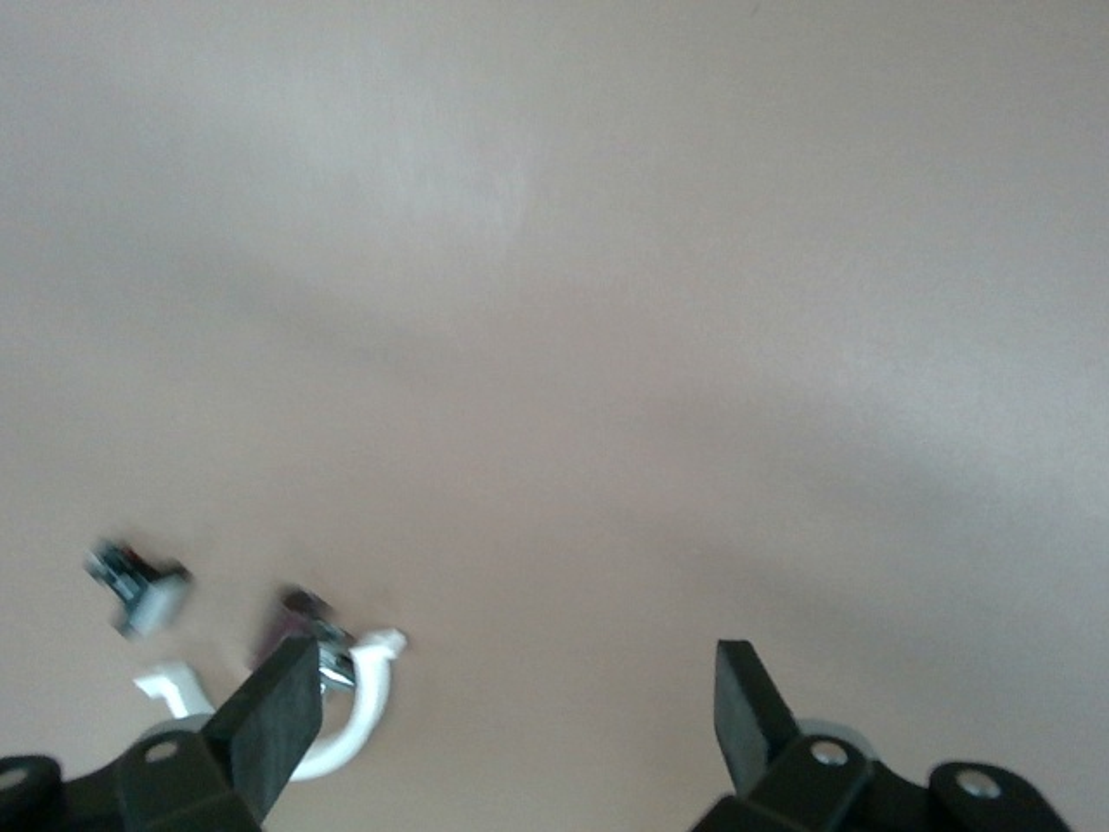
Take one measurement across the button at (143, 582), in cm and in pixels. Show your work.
True size ≈ 6.6 cm
Edges: (124, 543), (164, 624)
Apparent size = √((164 − 124)² + (624 − 543)²) = 90 px
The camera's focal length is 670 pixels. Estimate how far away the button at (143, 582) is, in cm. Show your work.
Distance from the camera = focal length × true size / apparent size = 670 × 6.6 / 90 = 49.1 cm
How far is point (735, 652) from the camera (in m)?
0.142
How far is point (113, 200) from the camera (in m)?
0.440
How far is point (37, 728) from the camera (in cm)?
52.7
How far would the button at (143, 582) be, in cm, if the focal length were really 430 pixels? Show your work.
Distance from the camera = focal length × true size / apparent size = 430 × 6.6 / 90 = 31.5 cm
